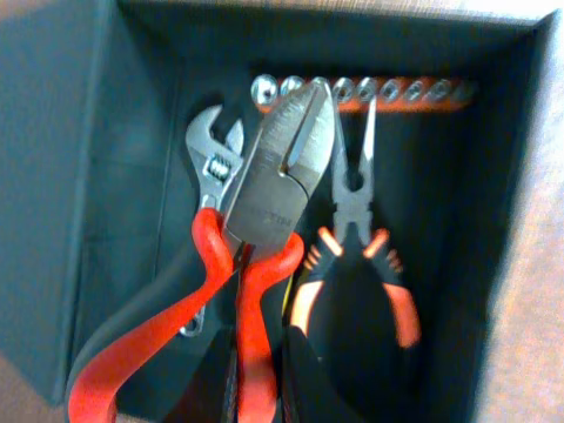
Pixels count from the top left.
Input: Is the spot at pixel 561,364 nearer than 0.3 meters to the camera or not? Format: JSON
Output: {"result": true}
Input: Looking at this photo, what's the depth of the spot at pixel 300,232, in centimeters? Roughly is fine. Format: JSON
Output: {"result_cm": 24}
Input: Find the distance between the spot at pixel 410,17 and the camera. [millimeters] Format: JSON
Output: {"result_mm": 162}
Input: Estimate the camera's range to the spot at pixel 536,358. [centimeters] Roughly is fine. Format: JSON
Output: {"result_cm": 23}
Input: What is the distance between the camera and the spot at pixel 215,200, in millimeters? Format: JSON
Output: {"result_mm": 242}
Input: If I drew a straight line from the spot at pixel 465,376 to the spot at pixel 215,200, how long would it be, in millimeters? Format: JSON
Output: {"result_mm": 162}
